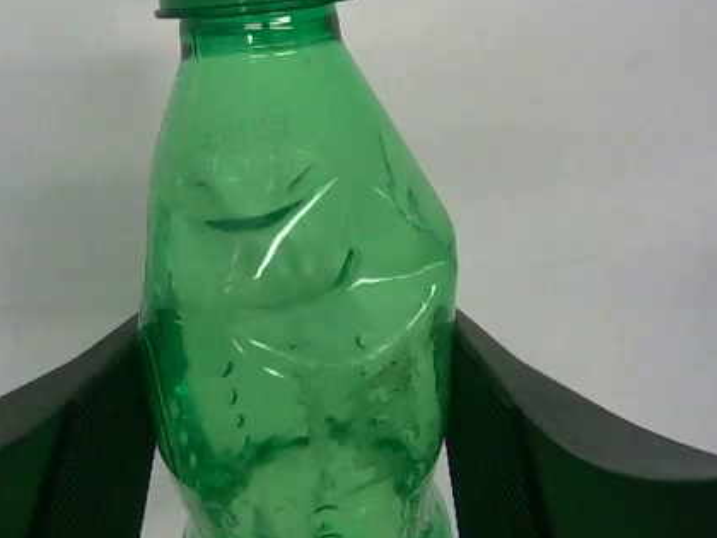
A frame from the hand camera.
Depth to the spot at pixel column 101, row 357, please. A rough figure will do. Spell it out.
Answer: Eleven centimetres
For the spot at pixel column 171, row 513 and the spot at pixel column 221, row 257, whose distance to the camera is larger?
Answer: The spot at pixel column 171, row 513
Depth to the spot at pixel column 294, row 224, please. A rough figure will do. Spell it out.
Answer: Ten centimetres
How far back from the lens is the spot at pixel column 215, row 250? A rough figure will do. Spell it out.
Answer: Ten centimetres
how far away is the spot at pixel column 171, row 513 from the spot at pixel column 581, row 386
A rough figure will do. Spell it out.
Answer: Nineteen centimetres
Measure how far the spot at pixel column 251, row 429 and the spot at pixel column 101, row 357 are from each other. A rough figure will do. Spell it out.
Answer: Three centimetres
